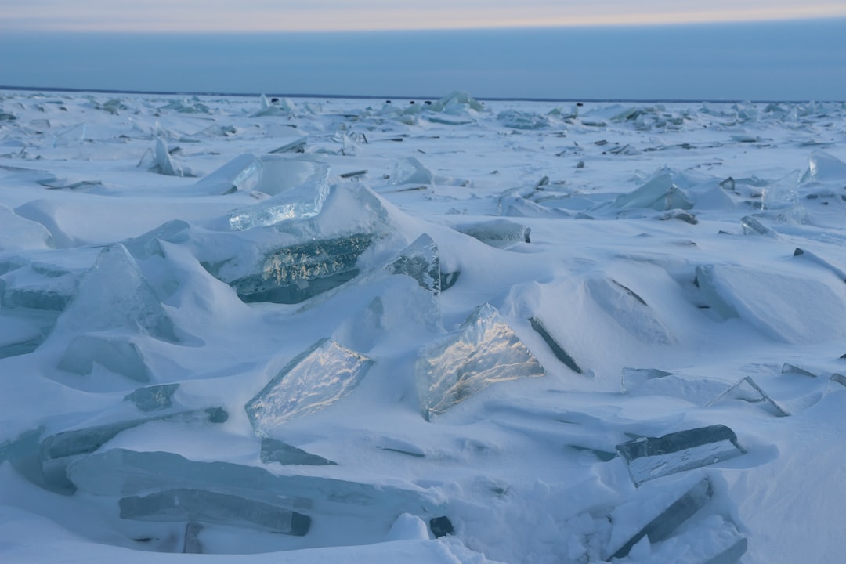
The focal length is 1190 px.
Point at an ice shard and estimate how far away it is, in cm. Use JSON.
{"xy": [240, 483], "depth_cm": 341.3}
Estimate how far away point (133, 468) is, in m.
3.43
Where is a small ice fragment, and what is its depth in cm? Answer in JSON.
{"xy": [214, 511], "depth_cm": 340.4}
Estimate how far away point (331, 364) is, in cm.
384.9
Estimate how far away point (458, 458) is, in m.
3.60
